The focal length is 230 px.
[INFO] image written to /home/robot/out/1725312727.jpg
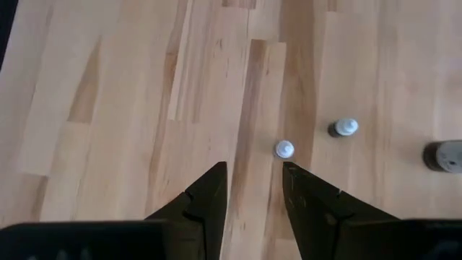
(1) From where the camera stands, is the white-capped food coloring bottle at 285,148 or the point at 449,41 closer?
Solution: the white-capped food coloring bottle at 285,148
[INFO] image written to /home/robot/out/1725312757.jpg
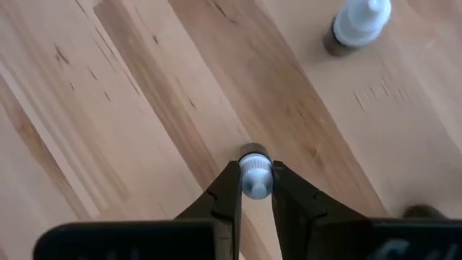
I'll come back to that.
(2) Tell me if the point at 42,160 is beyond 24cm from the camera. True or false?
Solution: false
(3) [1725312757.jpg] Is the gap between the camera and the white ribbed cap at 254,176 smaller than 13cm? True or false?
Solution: true
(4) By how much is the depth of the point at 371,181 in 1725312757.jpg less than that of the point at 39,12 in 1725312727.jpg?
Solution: 17.9cm
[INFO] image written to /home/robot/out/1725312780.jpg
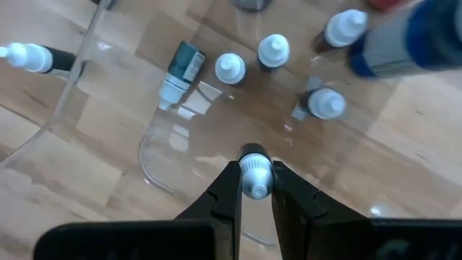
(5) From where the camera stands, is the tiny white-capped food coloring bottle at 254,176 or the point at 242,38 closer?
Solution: the tiny white-capped food coloring bottle at 254,176
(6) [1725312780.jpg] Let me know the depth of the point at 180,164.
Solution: 18.6cm
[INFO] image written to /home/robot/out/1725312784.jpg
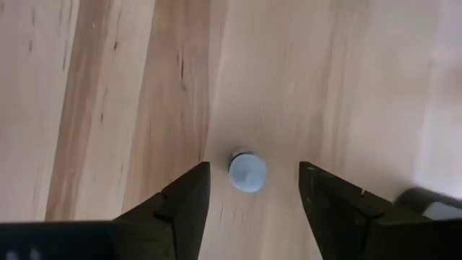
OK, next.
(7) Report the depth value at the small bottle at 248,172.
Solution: 10.5cm
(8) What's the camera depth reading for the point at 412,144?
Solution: 15.0cm
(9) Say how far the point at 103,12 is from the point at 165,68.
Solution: 5.0cm
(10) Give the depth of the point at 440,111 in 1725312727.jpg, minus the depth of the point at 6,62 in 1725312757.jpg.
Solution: 10.5cm
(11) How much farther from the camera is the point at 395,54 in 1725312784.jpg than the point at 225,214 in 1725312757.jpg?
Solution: 8.9cm
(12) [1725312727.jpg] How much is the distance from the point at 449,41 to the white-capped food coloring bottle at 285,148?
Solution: 24.6cm
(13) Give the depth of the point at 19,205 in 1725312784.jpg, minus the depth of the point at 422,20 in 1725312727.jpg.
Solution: -14.5cm
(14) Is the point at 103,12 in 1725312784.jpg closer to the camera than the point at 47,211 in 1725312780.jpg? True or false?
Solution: true
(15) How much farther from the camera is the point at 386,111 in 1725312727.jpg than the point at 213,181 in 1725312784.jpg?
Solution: 12.8cm
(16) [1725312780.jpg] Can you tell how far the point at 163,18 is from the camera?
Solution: 17.3cm
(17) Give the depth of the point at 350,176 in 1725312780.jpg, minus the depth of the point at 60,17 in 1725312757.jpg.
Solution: 2.9cm
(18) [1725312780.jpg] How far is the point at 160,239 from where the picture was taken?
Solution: 3.5cm
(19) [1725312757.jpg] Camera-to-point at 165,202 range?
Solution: 15.5cm
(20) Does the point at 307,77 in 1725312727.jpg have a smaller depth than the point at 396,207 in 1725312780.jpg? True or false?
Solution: false
